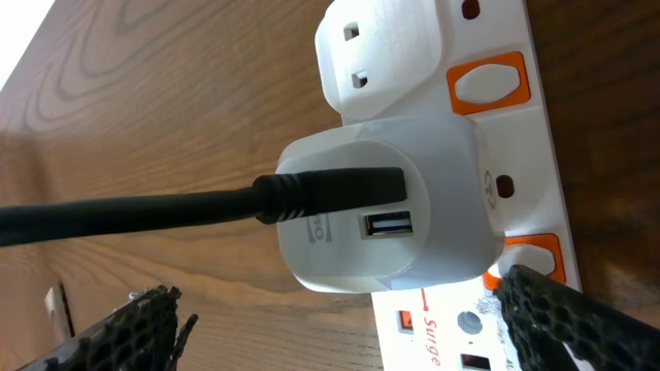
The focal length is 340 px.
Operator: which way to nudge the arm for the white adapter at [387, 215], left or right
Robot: Easy: right.
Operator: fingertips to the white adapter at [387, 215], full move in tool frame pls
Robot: It's 1.6 cm right, 2.7 cm up and 0.5 cm forward.
